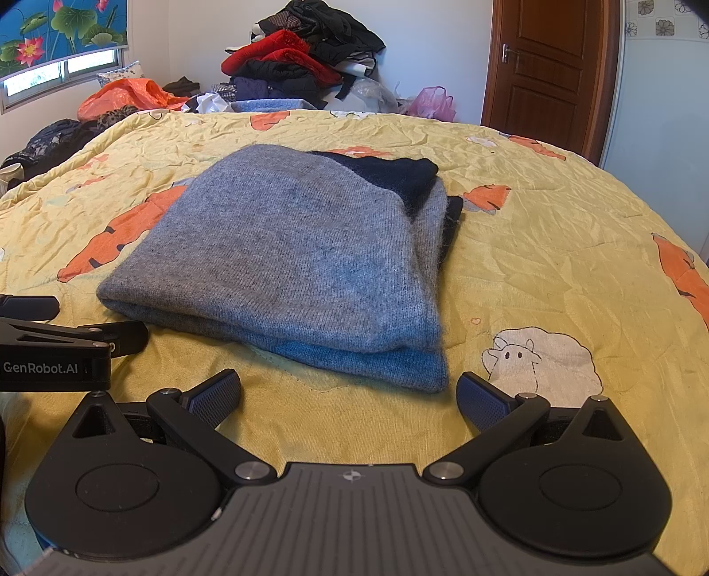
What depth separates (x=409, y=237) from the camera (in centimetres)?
16.4

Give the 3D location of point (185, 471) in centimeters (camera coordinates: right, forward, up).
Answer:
(-3.2, 5.1, -3.4)

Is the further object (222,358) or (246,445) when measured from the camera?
(222,358)

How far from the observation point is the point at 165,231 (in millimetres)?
200

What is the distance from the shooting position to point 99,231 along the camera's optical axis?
0.265 m

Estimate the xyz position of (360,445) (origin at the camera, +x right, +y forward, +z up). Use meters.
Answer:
(0.003, 0.122, -0.059)

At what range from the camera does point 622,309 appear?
18.5cm

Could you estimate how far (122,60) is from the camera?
5.104 ft

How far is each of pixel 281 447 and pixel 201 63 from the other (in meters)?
2.961

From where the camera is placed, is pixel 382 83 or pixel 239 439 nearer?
pixel 239 439

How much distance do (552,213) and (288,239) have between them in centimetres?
28.4

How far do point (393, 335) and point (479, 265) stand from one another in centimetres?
12.1

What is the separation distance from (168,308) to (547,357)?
8.00 inches

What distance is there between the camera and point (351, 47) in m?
1.554

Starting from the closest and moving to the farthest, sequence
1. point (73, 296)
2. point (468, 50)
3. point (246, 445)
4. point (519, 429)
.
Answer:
1. point (519, 429)
2. point (246, 445)
3. point (73, 296)
4. point (468, 50)

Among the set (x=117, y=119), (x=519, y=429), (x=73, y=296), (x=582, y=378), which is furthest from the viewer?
(x=117, y=119)

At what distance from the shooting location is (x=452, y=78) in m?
1.803

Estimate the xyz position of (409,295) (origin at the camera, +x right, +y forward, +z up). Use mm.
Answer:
(24, 135, 1)

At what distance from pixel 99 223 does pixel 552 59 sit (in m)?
2.526

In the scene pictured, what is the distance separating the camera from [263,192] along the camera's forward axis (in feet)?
0.710

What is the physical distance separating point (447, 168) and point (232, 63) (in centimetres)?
182.8

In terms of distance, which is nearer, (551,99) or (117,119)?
(117,119)

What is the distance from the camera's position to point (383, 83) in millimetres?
1935
